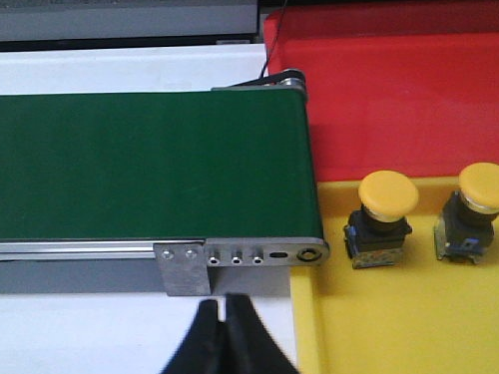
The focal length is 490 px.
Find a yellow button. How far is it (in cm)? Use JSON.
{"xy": [388, 193], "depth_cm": 32.1}
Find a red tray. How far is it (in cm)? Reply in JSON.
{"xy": [426, 88], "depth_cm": 50.3}
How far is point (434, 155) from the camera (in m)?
0.446
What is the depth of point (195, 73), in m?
0.539
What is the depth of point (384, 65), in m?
0.530
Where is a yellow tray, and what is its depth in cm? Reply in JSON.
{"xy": [421, 347], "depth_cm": 33.4}
